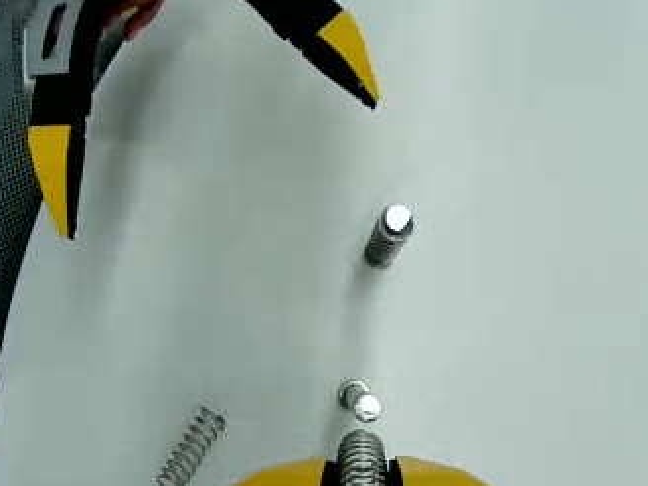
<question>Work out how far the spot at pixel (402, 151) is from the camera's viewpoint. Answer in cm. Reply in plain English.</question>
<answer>About 25.3 cm.</answer>
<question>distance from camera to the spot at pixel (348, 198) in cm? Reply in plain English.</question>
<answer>Depth: 24.3 cm.</answer>
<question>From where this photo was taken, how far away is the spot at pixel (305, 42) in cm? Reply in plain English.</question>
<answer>The depth is 18.3 cm.</answer>
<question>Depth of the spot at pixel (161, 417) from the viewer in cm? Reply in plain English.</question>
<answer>That's 20.6 cm.</answer>
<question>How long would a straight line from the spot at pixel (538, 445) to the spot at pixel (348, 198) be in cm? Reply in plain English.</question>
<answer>Just about 18.8 cm.</answer>
